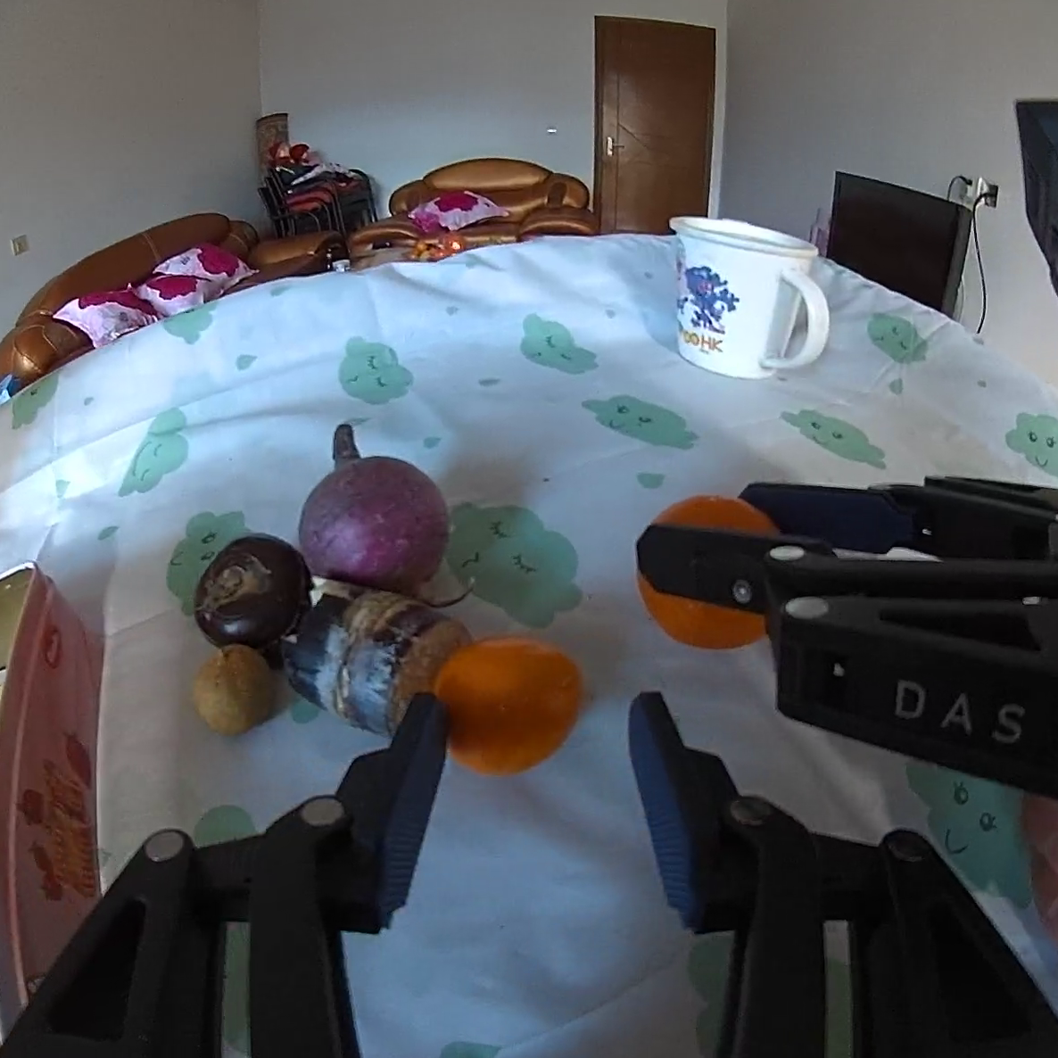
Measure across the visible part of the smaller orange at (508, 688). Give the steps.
Real span ≈ 3.3 cm
Edges: (494, 638), (531, 767)
Span in the image = sqrt((531 - 494)^2 + (767 - 638)^2) = 134 px
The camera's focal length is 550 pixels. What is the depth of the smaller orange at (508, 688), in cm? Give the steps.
Distance = focal length * real span / span in the image = 550 * 3.3 / 134 = 13.5 cm
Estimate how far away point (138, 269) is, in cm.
188.7
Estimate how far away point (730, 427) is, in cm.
27.3
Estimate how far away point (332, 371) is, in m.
0.31
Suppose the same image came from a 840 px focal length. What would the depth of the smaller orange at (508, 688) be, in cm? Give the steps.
Distance = focal length * real span / span in the image = 840 * 3.3 / 134 = 20.7 cm
